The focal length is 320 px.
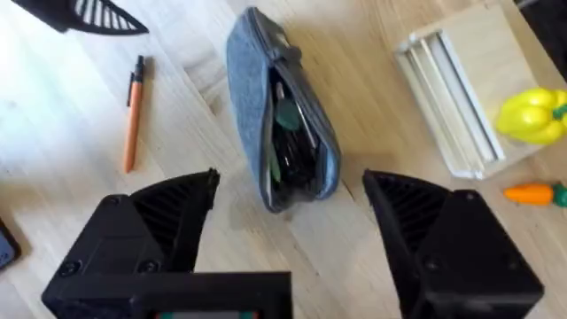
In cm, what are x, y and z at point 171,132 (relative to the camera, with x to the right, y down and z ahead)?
(-14.5, -2.8, 40.7)

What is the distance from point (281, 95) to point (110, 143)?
227 millimetres

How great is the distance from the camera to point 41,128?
1.318 feet

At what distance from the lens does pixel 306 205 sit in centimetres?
41.1

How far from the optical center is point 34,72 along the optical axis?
15.89 inches

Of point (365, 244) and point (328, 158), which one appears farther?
point (365, 244)

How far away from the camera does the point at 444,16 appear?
0.424m

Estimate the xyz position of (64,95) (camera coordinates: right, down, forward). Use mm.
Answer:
(-278, -75, 404)

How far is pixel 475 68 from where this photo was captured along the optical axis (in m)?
0.363

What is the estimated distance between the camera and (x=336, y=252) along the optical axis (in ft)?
1.349

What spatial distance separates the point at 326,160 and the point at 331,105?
0.100 m

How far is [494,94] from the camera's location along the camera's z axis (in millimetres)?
365

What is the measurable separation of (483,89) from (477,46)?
1.94 inches

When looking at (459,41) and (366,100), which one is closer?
(459,41)

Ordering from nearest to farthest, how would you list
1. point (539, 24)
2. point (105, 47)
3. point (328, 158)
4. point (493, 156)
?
point (328, 158) < point (493, 156) < point (105, 47) < point (539, 24)

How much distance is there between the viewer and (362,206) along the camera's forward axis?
41.4 centimetres

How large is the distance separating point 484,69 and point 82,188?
19.55 inches

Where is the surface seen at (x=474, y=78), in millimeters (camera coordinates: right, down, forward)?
(210, -86, 363)

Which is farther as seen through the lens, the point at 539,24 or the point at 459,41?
the point at 539,24

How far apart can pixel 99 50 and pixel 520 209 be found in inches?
22.80

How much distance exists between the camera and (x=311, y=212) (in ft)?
1.349

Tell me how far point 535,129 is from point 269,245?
318 millimetres

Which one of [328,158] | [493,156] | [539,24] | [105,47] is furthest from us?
[539,24]
